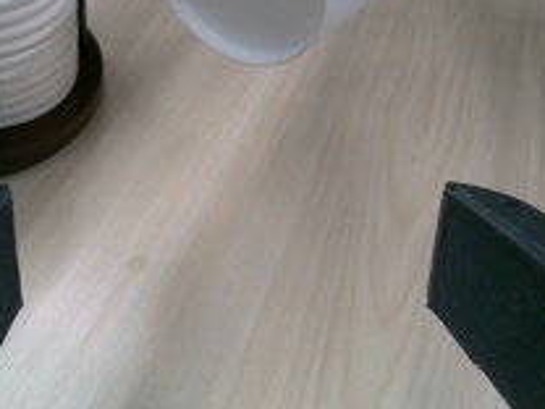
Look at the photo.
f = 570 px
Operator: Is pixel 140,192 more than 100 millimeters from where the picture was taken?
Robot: Yes
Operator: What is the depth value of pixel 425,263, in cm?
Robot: 21.6 centimeters
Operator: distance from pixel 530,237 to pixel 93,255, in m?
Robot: 0.135 meters
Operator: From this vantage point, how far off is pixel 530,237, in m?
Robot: 0.082 meters
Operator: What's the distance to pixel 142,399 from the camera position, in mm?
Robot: 157 millimeters
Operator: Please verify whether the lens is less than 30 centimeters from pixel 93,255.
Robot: Yes
